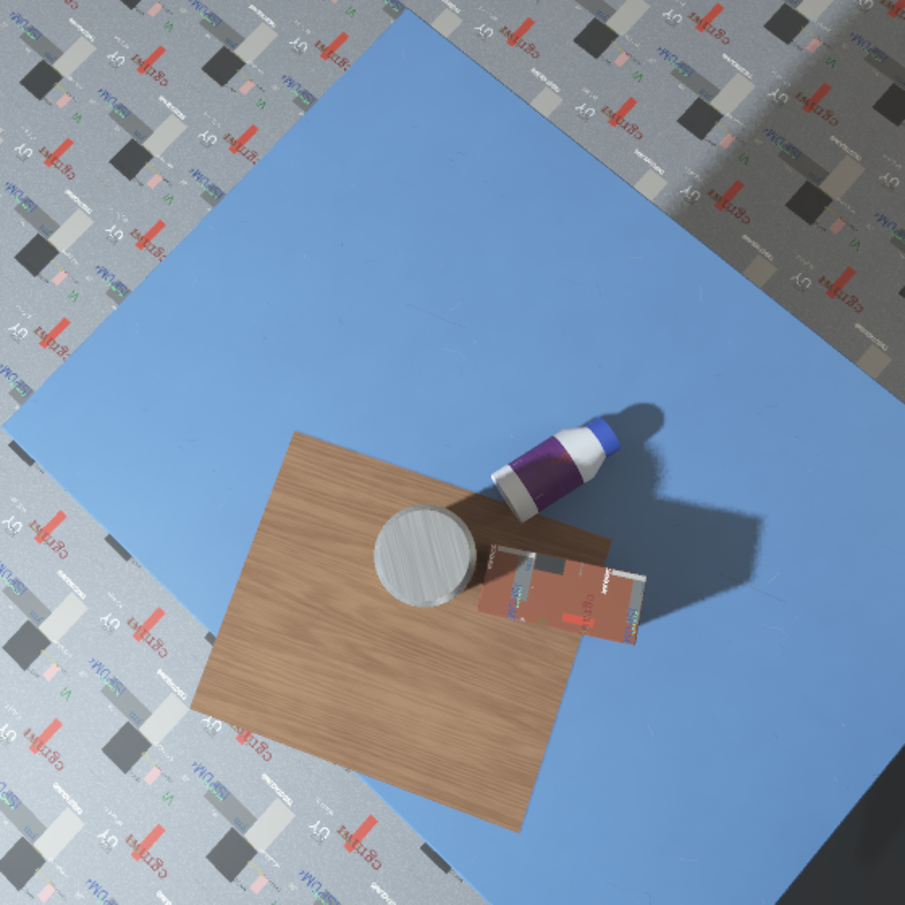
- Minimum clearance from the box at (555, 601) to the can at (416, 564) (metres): 0.007
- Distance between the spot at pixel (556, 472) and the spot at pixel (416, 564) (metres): 0.143
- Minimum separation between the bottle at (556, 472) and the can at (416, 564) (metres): 0.038
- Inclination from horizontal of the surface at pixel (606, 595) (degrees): 0
